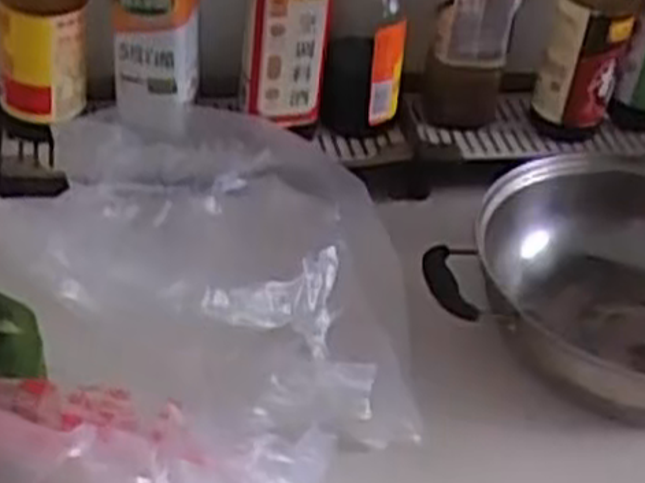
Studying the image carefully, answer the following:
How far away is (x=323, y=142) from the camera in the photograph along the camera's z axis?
896 mm

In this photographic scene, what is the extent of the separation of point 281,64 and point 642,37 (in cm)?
30.6

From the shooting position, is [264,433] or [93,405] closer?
[93,405]

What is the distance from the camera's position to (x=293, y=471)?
0.593 metres

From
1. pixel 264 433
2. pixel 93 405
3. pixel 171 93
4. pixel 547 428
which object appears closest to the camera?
pixel 93 405

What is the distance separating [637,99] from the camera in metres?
0.907

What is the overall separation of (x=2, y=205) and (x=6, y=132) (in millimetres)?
196

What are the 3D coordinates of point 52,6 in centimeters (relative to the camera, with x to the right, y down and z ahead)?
(-20.6, -18.0, 81.3)

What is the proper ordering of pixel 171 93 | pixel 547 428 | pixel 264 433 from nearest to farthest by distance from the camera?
pixel 264 433 → pixel 547 428 → pixel 171 93

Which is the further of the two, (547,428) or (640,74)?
(640,74)

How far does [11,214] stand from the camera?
0.658 meters

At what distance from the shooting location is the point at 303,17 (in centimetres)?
79.7

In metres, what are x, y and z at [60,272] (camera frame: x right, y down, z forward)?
(-0.157, 0.019, 0.640)

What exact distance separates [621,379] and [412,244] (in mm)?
269

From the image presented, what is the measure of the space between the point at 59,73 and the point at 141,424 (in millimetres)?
352

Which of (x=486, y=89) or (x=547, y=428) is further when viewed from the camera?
(x=486, y=89)

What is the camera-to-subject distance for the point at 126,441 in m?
0.576

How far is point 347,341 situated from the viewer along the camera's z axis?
728mm

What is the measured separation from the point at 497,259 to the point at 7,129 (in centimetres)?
39.6

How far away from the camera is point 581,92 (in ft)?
2.872

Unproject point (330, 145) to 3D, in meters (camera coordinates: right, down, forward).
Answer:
(0.007, -0.081, 0.897)

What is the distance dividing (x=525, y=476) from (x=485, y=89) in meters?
0.342

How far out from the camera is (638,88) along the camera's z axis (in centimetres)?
90.1
